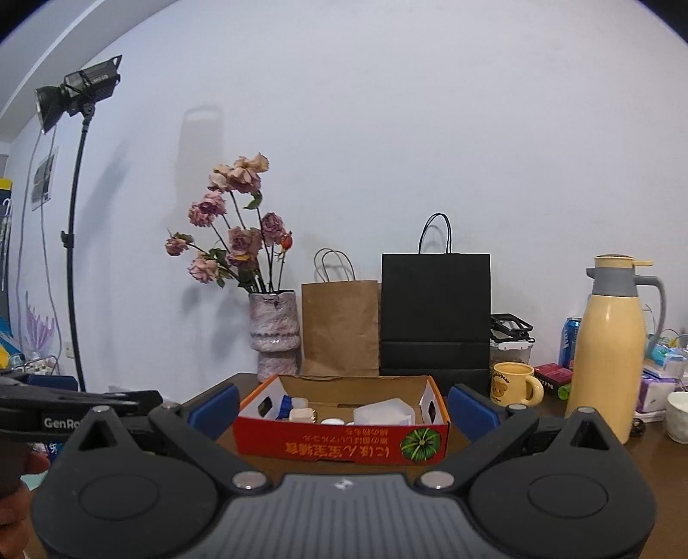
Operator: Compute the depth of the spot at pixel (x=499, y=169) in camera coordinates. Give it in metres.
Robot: ~0.729 m.
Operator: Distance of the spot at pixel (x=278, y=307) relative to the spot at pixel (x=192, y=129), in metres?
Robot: ~0.753 m.
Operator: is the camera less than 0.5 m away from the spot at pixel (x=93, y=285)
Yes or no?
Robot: No.
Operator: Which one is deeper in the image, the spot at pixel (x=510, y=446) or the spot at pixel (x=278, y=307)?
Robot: The spot at pixel (x=278, y=307).
